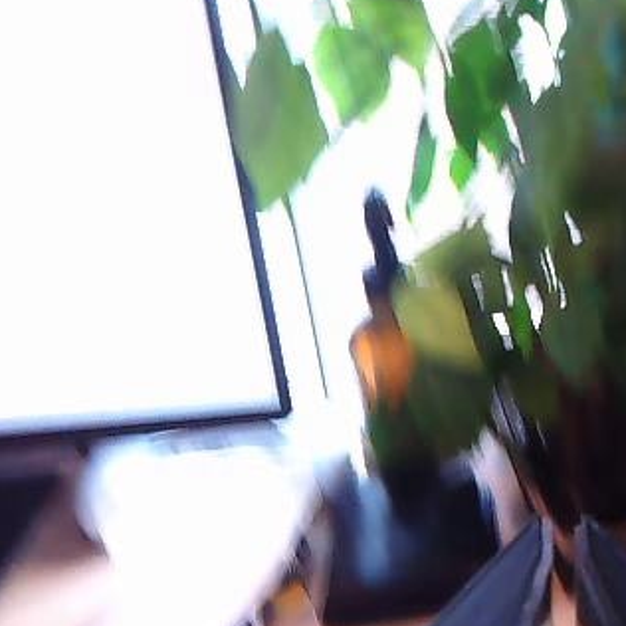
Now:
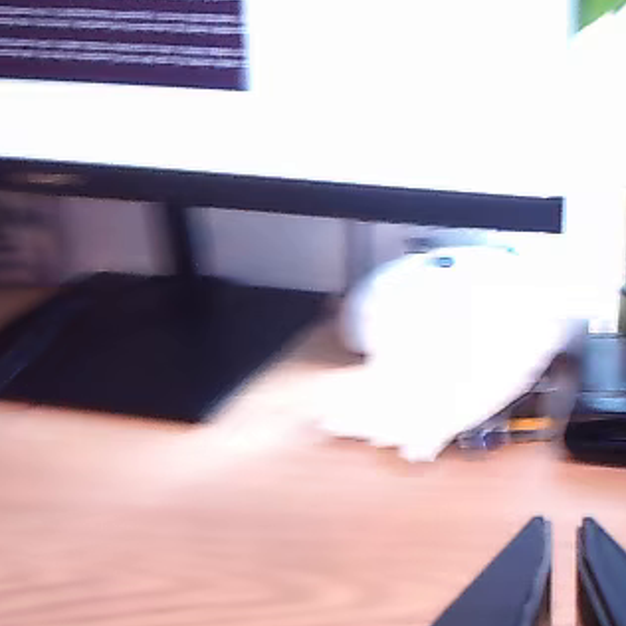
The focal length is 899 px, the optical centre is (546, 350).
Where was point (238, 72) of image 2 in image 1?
out of view
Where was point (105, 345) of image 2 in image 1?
out of view
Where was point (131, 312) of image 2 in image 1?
out of view
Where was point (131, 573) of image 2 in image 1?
out of view
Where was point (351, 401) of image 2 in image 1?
[107, 618]
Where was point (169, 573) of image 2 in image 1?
out of view
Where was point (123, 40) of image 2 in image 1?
out of view
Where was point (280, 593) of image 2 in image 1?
out of view
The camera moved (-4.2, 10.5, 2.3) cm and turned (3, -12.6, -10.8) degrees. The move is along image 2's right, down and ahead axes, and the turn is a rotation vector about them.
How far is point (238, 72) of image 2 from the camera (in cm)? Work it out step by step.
Match in image 1: out of view, so can't triangulate
Depth by eye: about 42.8 cm
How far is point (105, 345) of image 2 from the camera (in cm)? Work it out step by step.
Match in image 1: out of view, so can't triangulate
Depth by eye: about 53.9 cm
